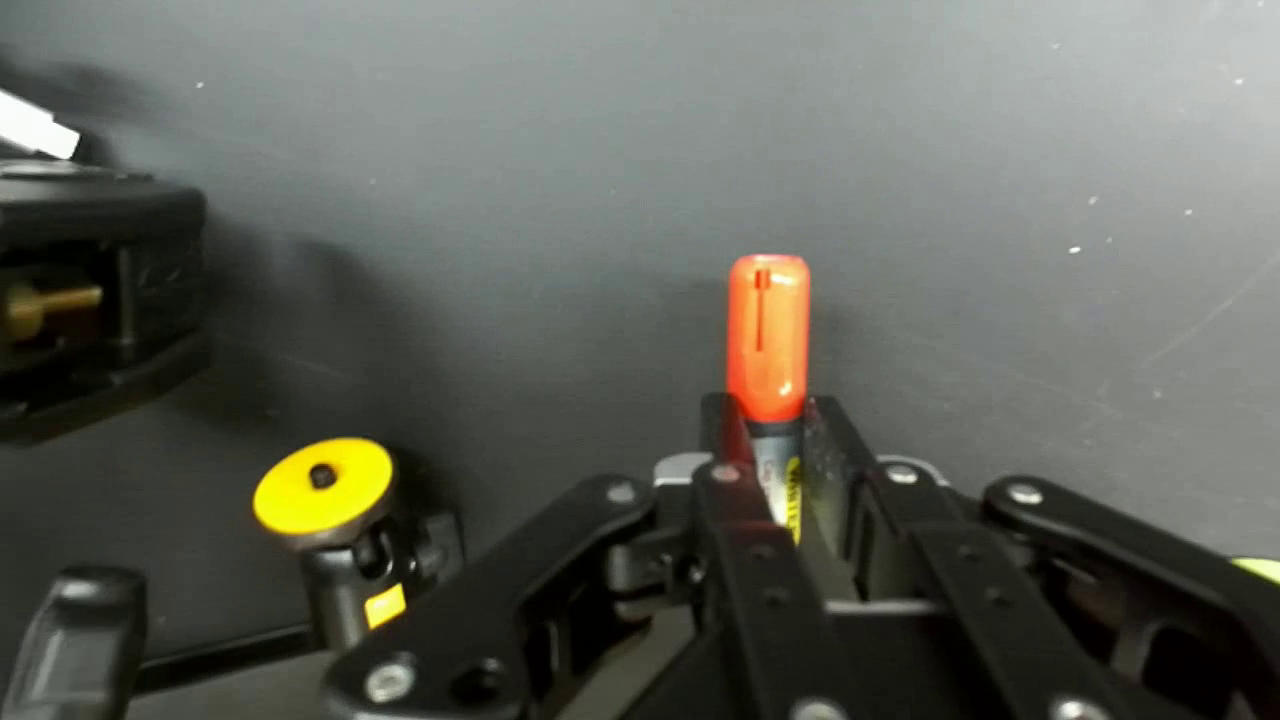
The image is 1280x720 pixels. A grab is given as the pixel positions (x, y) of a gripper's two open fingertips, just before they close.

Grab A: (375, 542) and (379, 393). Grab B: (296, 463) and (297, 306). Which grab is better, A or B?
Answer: A

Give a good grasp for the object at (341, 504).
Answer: [[339, 392], [364, 538]]

